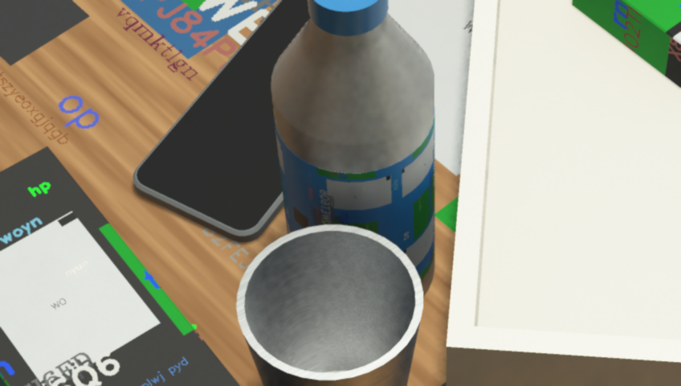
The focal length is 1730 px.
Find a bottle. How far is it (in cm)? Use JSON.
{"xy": [358, 128], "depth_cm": 65.8}
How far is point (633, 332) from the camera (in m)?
0.747
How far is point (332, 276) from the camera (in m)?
0.698
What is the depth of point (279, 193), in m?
0.796
